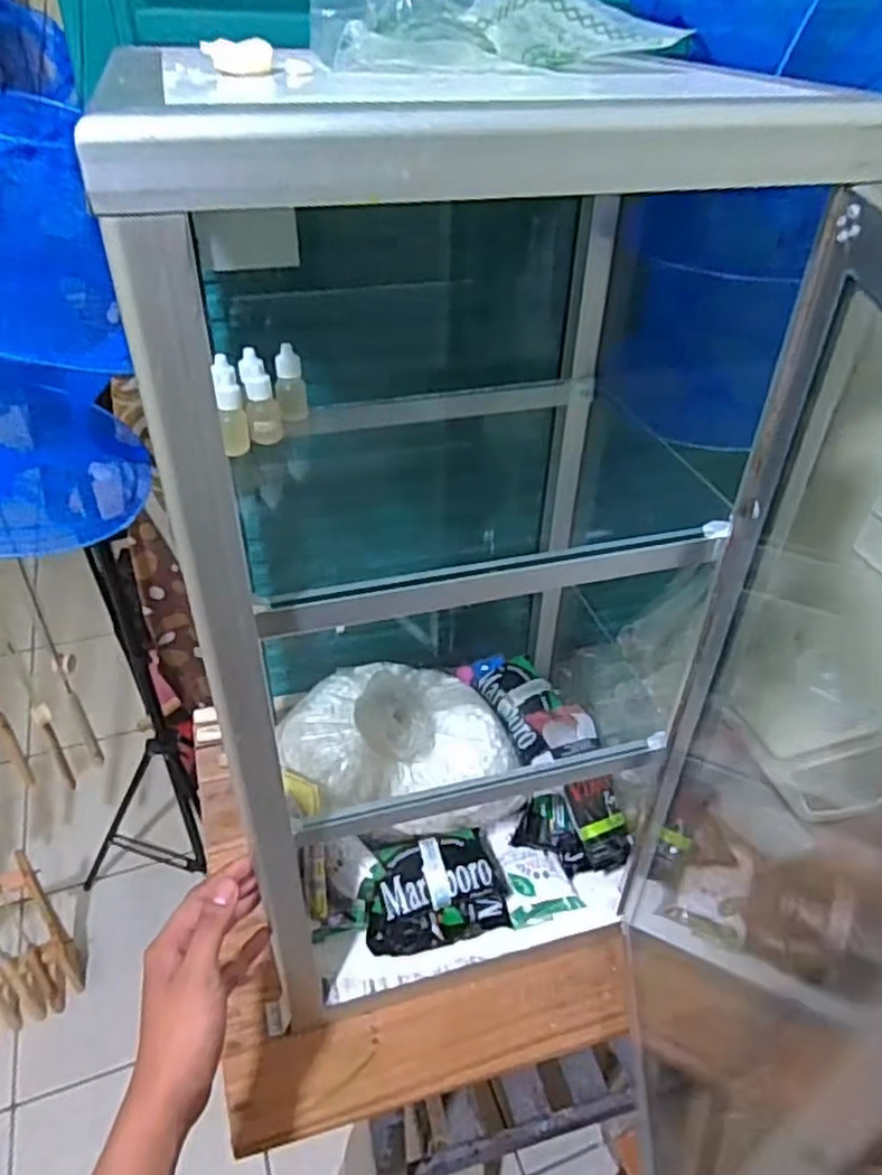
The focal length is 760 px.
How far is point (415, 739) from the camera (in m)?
0.686
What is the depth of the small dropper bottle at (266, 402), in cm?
55.6
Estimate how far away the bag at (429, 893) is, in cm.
71.1
